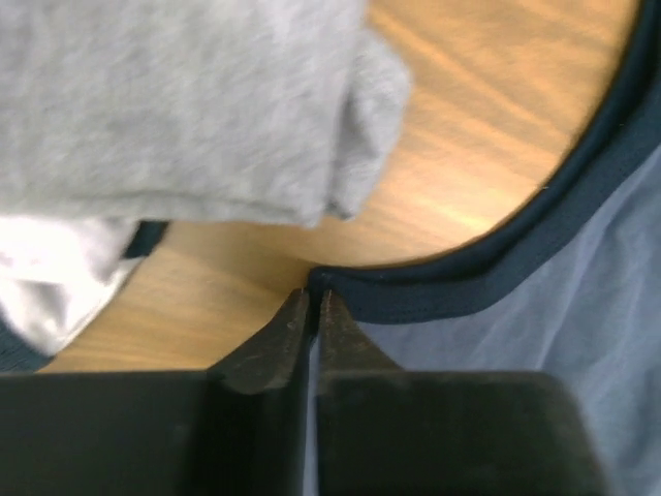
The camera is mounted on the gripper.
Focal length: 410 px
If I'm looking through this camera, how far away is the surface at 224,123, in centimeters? 10 cm.
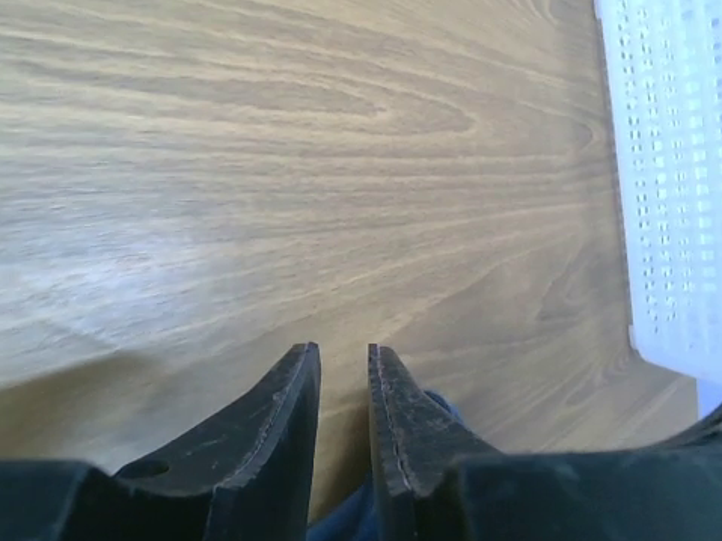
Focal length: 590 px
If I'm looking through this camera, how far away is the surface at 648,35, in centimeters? 38 cm.
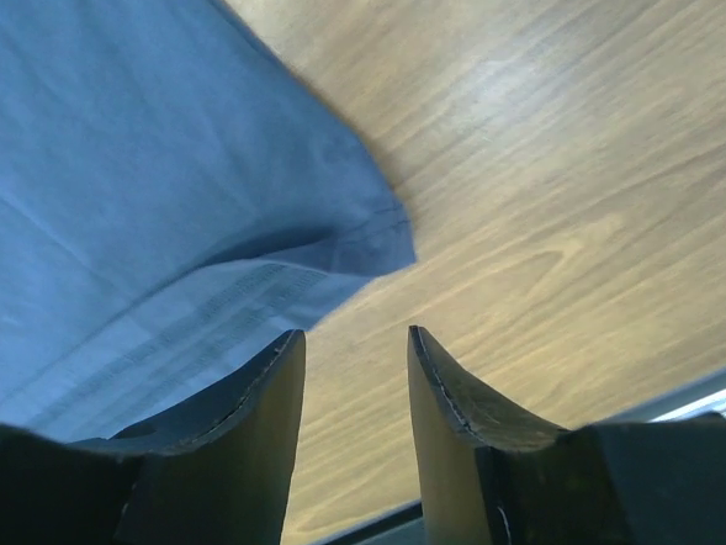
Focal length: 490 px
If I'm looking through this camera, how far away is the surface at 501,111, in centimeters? 18 cm.
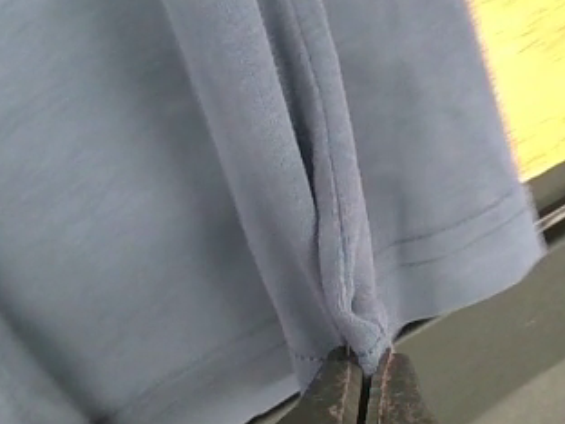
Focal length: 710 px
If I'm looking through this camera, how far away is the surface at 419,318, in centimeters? 18 cm.
